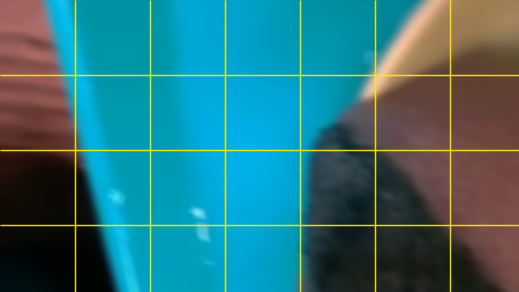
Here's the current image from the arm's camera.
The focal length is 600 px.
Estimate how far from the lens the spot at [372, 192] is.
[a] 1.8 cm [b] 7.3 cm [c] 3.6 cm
[b] 7.3 cm
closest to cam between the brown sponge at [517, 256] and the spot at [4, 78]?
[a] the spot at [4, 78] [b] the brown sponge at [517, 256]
[b] the brown sponge at [517, 256]
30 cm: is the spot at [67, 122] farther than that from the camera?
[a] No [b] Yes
[a] No
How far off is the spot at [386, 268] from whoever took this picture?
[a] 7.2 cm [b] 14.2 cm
[a] 7.2 cm
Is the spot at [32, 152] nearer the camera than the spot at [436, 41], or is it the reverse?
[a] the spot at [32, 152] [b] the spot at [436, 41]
[b] the spot at [436, 41]
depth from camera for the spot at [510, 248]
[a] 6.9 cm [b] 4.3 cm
[a] 6.9 cm
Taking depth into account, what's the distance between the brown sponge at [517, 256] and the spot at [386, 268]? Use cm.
1.6 cm.
